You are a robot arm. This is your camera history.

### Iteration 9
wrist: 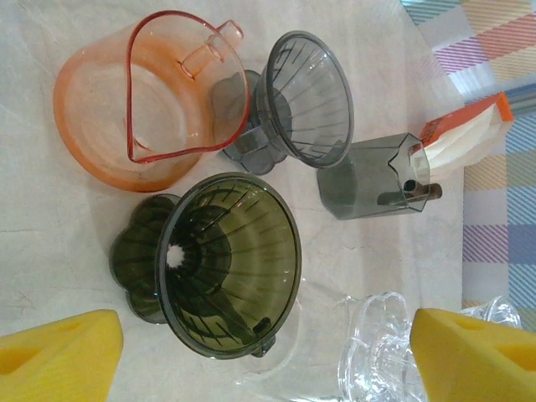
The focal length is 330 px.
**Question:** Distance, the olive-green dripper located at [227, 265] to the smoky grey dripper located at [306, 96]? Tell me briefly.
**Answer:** Roughly 0.165 m.

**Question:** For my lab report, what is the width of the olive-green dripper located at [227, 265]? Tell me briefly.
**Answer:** About 0.126 m.


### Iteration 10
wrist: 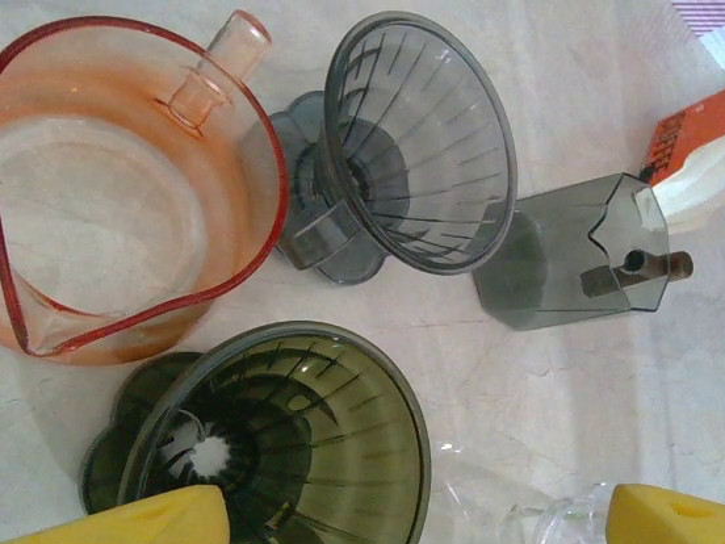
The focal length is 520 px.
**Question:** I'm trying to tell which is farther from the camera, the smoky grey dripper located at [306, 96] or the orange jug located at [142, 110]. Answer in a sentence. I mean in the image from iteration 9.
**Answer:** The smoky grey dripper sits farther back.

